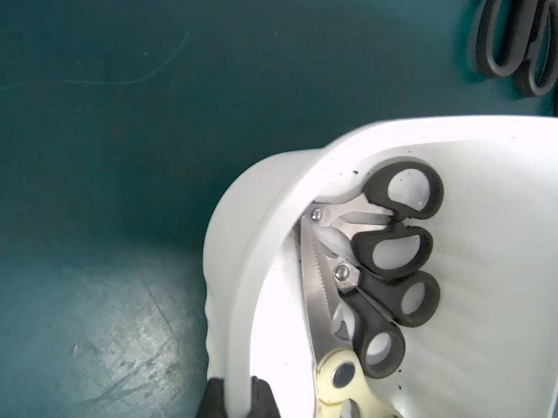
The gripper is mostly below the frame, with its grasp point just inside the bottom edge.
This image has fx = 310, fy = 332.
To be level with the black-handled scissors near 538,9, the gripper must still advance 0.163 metres.
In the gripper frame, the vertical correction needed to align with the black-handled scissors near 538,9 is 0.113 metres up.
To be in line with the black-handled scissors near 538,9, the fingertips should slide 0.183 metres right.
